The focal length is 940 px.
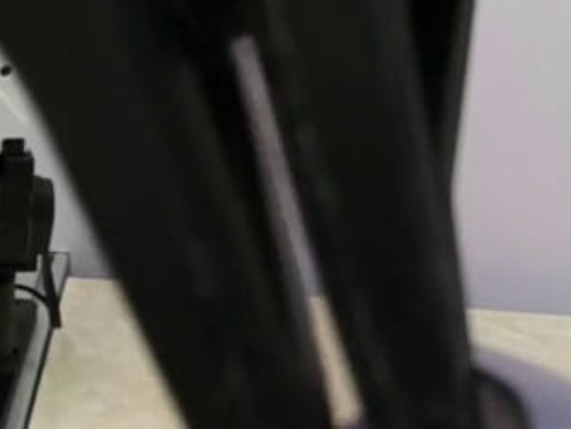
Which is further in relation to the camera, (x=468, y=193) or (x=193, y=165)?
(x=468, y=193)

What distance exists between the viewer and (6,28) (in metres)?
0.066

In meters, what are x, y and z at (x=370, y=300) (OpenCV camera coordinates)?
(0.005, 0.005, 0.060)

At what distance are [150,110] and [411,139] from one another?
0.058 feet

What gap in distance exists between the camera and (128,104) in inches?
2.52

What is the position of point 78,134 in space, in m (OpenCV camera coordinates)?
(-0.014, -0.006, 0.065)

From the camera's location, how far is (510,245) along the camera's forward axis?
80.5cm

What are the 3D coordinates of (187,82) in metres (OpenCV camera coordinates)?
(-0.007, -0.009, 0.065)

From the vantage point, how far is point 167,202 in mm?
63

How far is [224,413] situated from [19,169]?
0.435m

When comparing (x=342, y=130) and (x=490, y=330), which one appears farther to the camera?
(x=490, y=330)

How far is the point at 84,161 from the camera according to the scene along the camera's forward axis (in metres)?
0.065

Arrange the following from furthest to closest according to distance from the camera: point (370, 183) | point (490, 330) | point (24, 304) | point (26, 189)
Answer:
point (490, 330) > point (24, 304) > point (26, 189) > point (370, 183)

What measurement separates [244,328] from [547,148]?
75.6 centimetres

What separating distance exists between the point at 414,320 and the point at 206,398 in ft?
0.047

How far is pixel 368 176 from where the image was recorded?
0.200 ft

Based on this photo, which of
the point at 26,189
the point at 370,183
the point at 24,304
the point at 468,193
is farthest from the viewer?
the point at 468,193

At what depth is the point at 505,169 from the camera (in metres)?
0.782

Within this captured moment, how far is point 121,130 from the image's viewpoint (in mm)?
64

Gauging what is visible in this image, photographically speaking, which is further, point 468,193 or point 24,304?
point 468,193

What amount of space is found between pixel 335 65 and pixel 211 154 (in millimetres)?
10

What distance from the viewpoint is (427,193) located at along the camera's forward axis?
0.202 ft
